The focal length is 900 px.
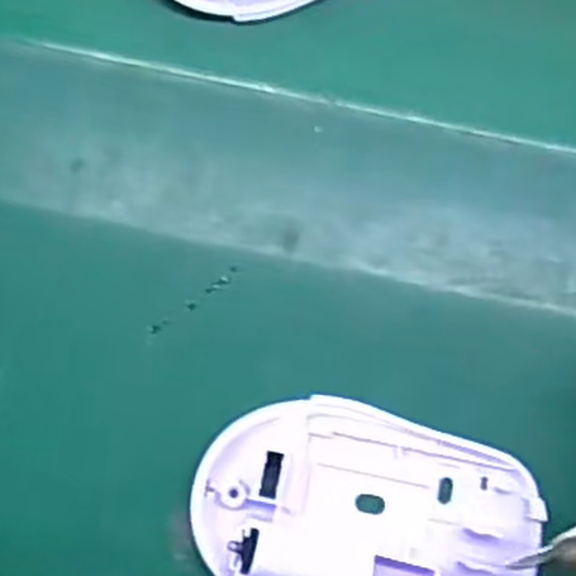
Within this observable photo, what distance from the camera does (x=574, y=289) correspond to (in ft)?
0.89

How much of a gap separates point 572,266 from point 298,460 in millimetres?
100

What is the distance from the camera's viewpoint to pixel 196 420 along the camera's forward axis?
0.27m

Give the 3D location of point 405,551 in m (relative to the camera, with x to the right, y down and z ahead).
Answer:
(0.033, 0.074, 0.256)

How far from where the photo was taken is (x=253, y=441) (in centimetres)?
25.7

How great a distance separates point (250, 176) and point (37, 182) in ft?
0.21

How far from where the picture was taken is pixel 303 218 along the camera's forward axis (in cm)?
27.0

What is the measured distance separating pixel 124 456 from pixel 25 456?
2.8cm

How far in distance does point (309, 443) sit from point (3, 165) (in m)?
0.12

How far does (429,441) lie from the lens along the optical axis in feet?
0.86

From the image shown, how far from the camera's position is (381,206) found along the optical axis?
27.3 centimetres

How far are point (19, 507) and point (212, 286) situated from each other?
0.08 meters

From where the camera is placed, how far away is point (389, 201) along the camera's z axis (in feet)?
0.90

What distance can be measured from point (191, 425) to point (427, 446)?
0.226 ft

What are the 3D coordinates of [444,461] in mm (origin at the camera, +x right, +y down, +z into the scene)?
(45, 50, 263)

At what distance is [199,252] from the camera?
26.7 cm

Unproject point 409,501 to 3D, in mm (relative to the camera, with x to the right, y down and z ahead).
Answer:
(35, 61, 261)

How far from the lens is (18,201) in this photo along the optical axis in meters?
0.27
